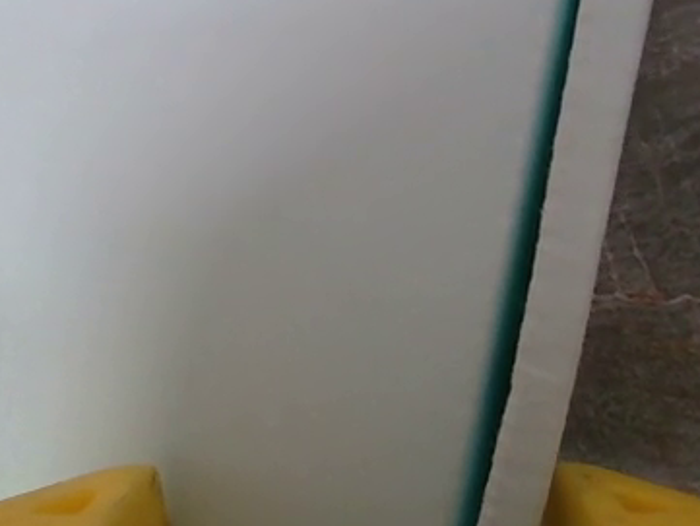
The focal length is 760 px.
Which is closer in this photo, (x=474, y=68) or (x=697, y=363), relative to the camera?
(x=474, y=68)

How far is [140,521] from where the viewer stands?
0.086 meters

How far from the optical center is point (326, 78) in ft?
0.289

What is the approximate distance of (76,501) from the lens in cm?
8.2

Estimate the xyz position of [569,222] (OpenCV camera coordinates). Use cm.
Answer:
(2.2, -0.4, 7.6)

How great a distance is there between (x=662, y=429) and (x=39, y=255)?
9.3 cm

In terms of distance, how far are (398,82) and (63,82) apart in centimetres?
4.8

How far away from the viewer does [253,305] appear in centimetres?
9.0

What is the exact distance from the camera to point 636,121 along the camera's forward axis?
0.361ft

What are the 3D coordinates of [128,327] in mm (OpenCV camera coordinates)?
(-28, 8, 97)

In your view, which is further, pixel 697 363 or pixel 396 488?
pixel 697 363

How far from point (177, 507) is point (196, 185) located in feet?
0.133

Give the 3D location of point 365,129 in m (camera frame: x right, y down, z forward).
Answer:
(0.002, -0.015, 0.086)

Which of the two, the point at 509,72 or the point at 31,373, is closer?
the point at 509,72

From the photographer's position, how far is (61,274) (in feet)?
0.333

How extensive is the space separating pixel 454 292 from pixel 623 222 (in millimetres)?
44

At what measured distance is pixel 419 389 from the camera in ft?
0.272

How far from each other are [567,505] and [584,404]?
0.034 m

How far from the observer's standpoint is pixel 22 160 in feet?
0.342

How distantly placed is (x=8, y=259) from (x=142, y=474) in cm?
3.8

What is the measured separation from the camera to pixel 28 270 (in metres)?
0.104
